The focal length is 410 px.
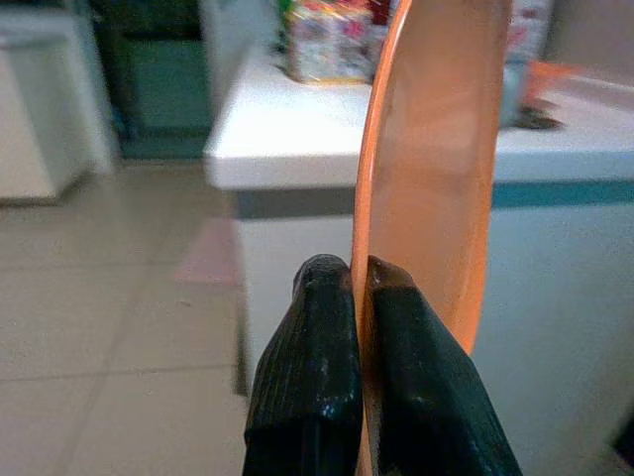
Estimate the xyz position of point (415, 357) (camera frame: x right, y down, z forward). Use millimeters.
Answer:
(15, 19, 63)

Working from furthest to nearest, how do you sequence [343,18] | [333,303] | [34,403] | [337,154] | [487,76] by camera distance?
1. [34,403]
2. [343,18]
3. [337,154]
4. [487,76]
5. [333,303]

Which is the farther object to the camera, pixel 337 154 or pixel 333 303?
pixel 337 154

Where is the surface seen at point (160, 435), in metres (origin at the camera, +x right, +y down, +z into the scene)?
(-0.360, 0.448, 0.906)

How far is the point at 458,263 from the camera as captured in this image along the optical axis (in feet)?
0.67

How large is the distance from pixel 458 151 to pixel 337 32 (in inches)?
23.26

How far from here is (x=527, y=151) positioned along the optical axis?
0.39m

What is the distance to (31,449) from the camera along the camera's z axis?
86.7 centimetres

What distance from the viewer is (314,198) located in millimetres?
393

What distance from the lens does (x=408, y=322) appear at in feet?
0.22

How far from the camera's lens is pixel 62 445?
0.88 meters

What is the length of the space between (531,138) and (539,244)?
12.3 cm

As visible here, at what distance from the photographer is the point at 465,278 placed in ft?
0.70

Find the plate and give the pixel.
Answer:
[426,160]

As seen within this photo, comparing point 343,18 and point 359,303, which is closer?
point 359,303

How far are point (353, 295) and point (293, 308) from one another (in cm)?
1.1

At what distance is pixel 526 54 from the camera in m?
0.68
